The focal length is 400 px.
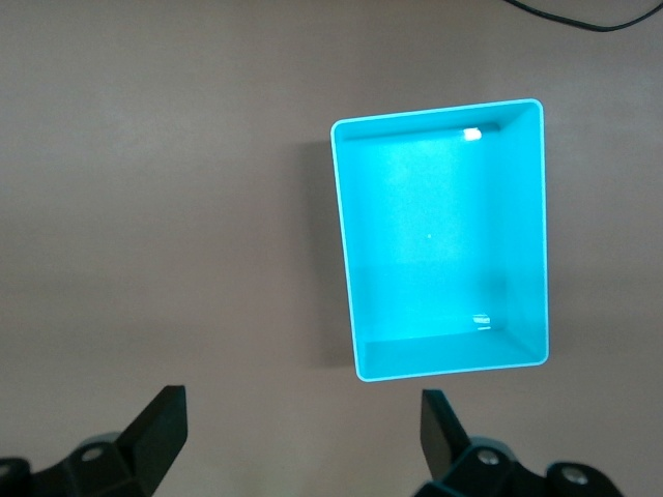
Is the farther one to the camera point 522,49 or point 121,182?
point 121,182

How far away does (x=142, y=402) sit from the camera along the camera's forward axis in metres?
0.62

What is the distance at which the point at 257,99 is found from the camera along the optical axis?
546mm

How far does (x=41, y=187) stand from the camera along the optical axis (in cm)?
57.0

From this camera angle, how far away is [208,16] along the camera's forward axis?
1.740ft

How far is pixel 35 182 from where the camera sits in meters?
0.57

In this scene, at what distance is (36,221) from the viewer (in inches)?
22.73

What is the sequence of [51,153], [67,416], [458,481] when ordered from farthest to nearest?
[67,416]
[51,153]
[458,481]

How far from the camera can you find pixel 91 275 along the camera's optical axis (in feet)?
1.93

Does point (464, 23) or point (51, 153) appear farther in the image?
point (51, 153)

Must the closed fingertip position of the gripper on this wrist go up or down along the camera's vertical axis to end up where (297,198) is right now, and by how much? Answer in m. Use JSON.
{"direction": "up", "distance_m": 0.133}

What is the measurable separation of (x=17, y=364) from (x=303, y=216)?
501mm

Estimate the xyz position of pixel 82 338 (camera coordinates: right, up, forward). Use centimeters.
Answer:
(-38.3, -13.4, 60.5)

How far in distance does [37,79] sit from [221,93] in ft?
0.83

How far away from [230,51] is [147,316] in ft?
1.31

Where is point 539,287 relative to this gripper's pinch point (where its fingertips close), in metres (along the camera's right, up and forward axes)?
(0.249, 0.017, 0.299)

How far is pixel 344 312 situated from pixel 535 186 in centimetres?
30.3

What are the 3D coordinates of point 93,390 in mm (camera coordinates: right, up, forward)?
(-374, -219, 619)

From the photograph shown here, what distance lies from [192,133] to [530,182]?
443 mm

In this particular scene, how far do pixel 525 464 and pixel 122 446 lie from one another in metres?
0.69

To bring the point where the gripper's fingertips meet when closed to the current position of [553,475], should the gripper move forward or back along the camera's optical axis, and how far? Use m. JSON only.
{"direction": "back", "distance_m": 0.067}

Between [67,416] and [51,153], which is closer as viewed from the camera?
[51,153]

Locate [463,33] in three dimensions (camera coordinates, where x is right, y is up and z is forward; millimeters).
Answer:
(172, 288, 529)

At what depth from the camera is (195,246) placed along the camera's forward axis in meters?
0.58

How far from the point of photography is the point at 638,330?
59.1cm

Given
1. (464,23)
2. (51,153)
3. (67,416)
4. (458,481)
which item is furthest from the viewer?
(67,416)

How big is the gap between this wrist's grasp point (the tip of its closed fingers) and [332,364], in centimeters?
45.7
